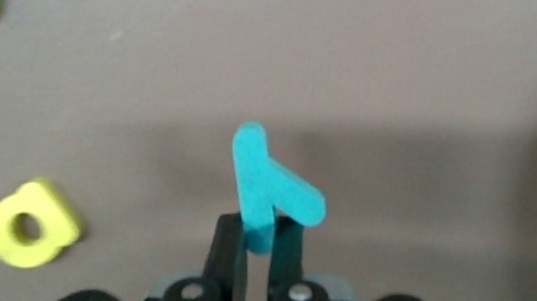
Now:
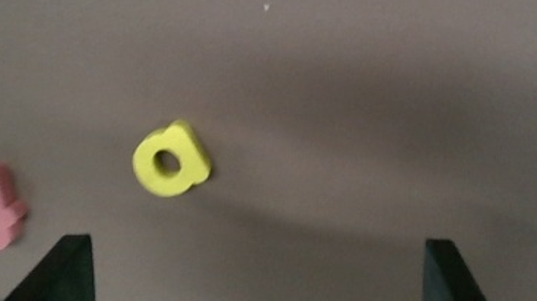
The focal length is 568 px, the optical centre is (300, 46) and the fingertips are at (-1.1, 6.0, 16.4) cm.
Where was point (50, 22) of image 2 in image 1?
out of view
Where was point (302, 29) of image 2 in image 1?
[160, 55]
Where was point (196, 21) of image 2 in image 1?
[41, 63]
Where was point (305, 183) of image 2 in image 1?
[191, 225]
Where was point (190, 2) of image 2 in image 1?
[31, 43]
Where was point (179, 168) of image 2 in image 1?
[42, 232]
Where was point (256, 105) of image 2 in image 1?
[123, 147]
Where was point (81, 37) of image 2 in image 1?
out of view
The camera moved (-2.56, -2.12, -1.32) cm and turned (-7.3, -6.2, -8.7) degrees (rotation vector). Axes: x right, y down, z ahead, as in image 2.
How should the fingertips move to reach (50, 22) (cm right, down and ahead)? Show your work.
In image 1: out of view, so can't triangulate
Depth ≈ 21.0 cm
Right of the camera = (x − centre x) × depth / focal length = (50 − 300) × 21.0 / 568 = -9.2 cm
Down from the camera = (y − centre y) × depth / focal length = (22 − 46) × 21.0 / 568 = -0.9 cm
From the fingertips = (right, down, depth) − fingertips = (-9.2, -0.9, 21.0) − (-1.1, 6.0, 16.4) = (-8.1, -6.9, 4.6) cm
If I closed now, would that point be between the fingertips? no
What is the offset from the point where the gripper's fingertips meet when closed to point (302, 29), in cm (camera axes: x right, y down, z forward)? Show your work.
In image 1: (160, 55)
Lens distortion: small
With the camera's turn undone = (160, 55) rotated by (7.3, 6.2, 8.7) degrees = (228, -33)
Shift in x = 228 − 302 = -74 px
Pixels from centre = 228 − 300 = -72 px
Depth = (focal length × move right − pixels from centre × move ahead) / shift = (568 × (-2.56) − (-72) × (-1.32)) / (-74) = (-1454.08 − 95.04) / (-74) = -1549.12 / (-74) = 20.9 cm
Right of the camera = (x − centre x) × depth / focal length = (302 − 300) × 20.9 / 568 = 0.1 cm
Down from the camera = (y − centre y) × depth / focal length = (29 − 46) × 20.9 / 568 = -0.6 cm
From the fingertips = (right, down, depth) − fingertips = (0.1, -0.6, 20.9) − (-1.1, 6.0, 16.4) = (1.2, -6.6, 4.5) cm
If I closed now, would that point be between the fingertips? no
